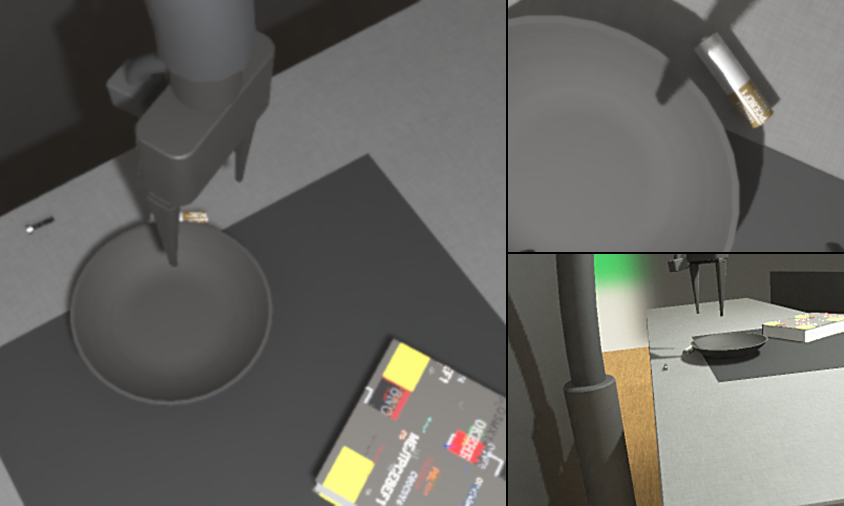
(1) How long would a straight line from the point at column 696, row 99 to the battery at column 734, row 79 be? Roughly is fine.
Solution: 1 inch
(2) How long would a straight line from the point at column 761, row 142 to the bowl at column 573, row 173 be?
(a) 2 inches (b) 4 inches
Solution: b
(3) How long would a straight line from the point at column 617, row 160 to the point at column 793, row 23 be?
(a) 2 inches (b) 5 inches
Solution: b
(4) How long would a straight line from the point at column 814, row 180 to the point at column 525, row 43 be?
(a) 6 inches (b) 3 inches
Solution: a
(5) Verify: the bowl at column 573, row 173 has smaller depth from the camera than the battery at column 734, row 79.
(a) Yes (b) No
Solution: b
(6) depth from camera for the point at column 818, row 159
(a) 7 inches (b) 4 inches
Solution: a
